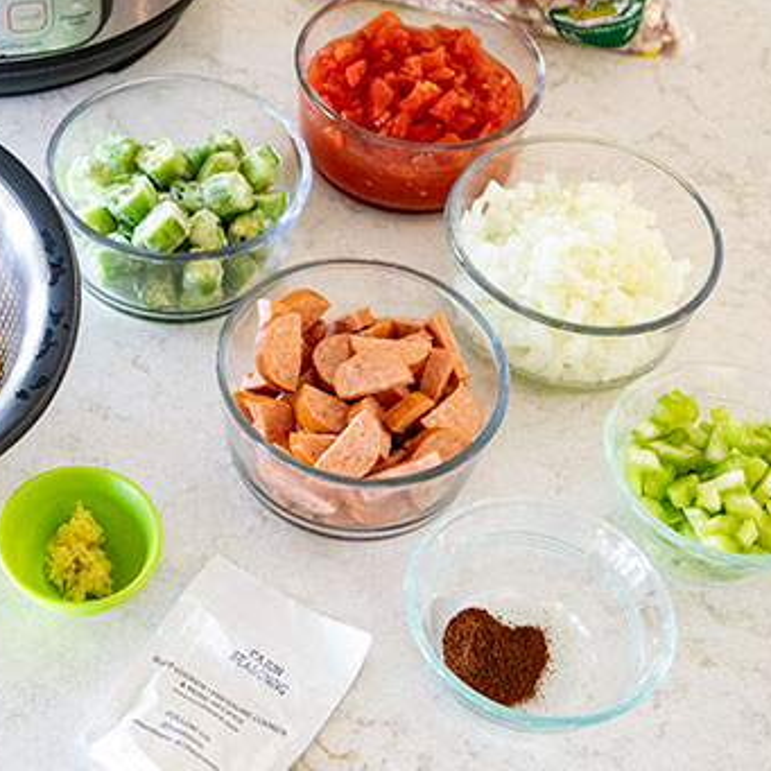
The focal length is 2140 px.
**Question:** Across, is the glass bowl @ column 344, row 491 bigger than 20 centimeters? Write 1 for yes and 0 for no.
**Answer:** 0

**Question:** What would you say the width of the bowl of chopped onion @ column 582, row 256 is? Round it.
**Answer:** approx. 12 centimeters

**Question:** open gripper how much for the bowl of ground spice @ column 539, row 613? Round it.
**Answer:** approx. 12 centimeters

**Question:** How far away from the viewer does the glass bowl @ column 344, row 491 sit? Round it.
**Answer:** approx. 89 centimeters

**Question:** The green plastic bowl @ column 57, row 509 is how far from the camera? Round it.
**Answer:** approx. 92 centimeters

